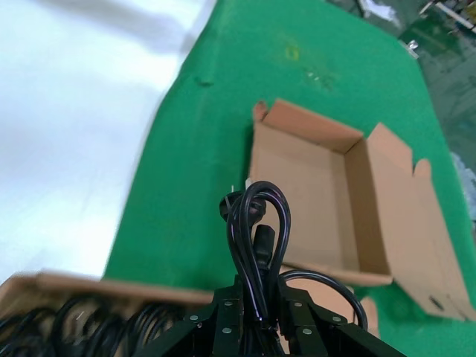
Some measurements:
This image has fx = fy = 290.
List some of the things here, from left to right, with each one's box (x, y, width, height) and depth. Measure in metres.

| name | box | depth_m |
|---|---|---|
| open cardboard box | [0, 273, 379, 64] | 0.255 |
| cardboard box of cables | [0, 273, 213, 83] | 0.256 |
| cardboard box of cables | [250, 100, 226, 220] | 0.463 |

